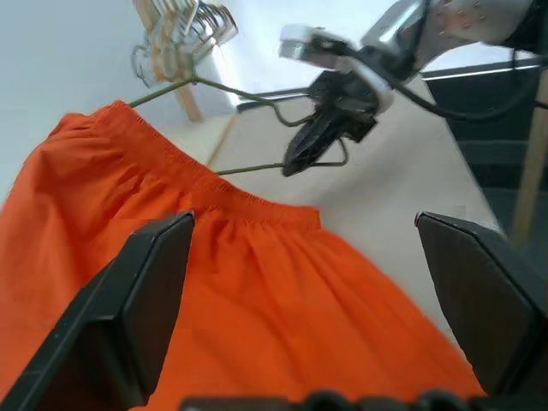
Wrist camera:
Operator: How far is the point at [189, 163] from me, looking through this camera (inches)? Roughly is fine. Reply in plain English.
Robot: The estimated depth of the point at [189, 163] from the camera is 10 inches.
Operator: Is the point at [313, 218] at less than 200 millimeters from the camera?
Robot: no
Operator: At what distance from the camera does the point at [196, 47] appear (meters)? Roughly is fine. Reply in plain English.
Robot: The z-distance from the camera to the point at [196, 47] is 0.69 meters.
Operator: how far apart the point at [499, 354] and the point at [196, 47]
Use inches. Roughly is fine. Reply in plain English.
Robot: distance from the point at [499, 354] to the point at [196, 47] is roughly 30 inches
